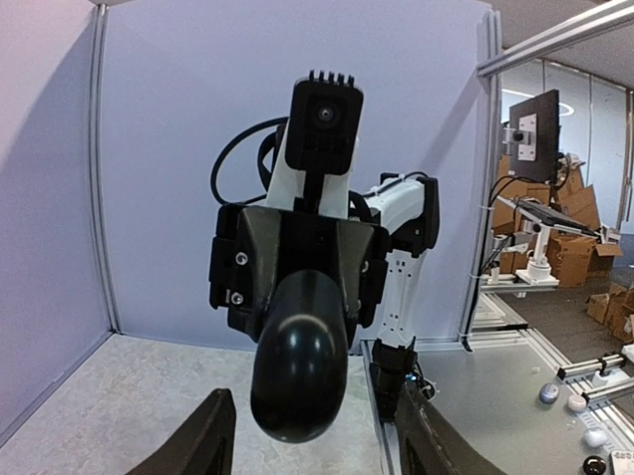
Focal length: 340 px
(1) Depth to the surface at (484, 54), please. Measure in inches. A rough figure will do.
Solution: about 27 inches
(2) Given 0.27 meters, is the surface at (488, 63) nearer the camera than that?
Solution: no
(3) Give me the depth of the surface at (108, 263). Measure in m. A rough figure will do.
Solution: about 0.85 meters
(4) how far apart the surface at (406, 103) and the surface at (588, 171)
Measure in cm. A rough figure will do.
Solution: about 444 centimeters
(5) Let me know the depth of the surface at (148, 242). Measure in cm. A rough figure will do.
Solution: about 83 centimeters
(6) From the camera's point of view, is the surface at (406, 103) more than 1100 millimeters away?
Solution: no
